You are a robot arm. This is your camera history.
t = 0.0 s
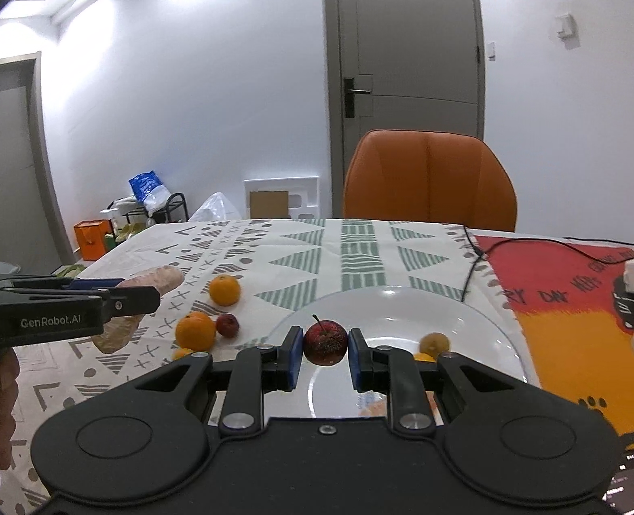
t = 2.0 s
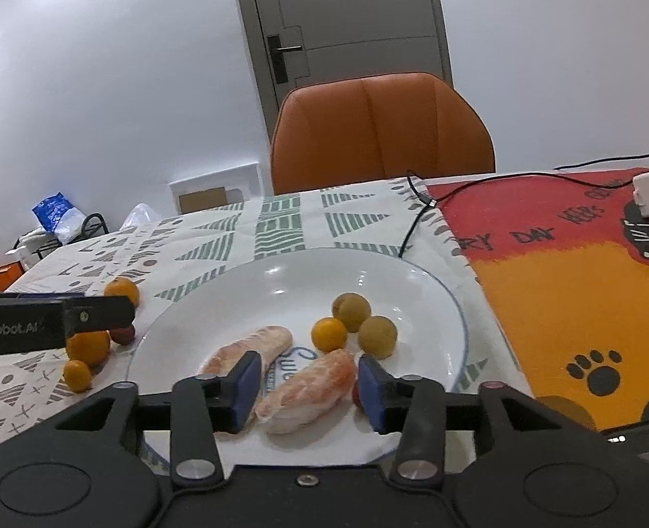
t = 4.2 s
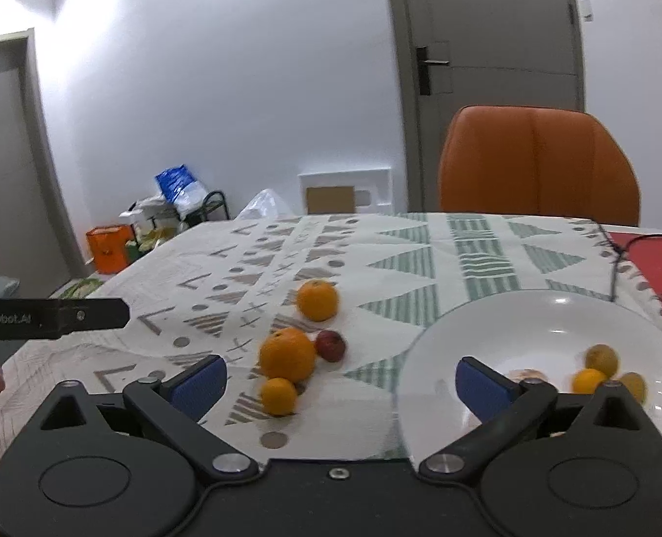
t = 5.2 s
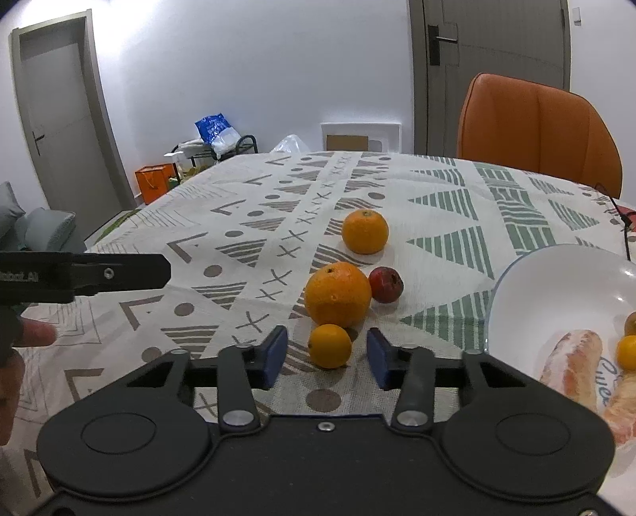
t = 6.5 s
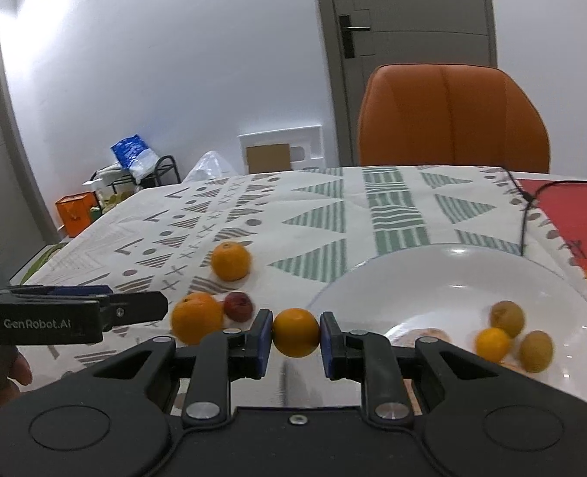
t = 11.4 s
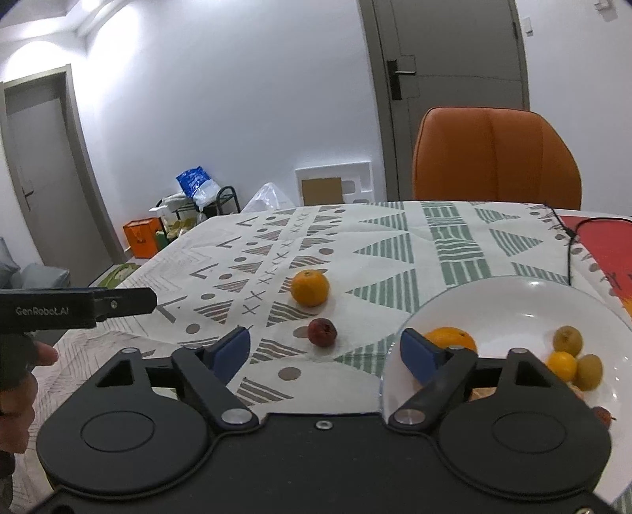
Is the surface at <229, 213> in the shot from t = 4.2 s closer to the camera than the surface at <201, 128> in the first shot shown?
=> no
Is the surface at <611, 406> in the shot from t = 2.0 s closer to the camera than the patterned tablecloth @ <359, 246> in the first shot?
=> yes
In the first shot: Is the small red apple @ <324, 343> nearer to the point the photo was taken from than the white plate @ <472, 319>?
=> yes
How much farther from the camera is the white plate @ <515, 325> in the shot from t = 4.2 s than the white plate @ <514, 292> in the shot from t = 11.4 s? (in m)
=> 0.03 meters
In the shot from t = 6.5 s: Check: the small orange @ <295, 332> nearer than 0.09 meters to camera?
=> no
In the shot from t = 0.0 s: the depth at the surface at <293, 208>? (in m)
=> 1.80 meters
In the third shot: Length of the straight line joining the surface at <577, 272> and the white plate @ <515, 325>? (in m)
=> 0.16 meters
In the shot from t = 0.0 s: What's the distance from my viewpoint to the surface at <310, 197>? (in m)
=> 1.76 meters
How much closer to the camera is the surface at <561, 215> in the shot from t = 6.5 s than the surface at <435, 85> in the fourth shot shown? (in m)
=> 0.96 meters
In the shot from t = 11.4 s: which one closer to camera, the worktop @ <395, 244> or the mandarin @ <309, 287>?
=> the mandarin
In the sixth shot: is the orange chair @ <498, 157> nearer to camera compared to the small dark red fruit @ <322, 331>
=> no
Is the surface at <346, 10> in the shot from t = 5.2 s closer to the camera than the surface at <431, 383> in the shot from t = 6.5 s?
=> no
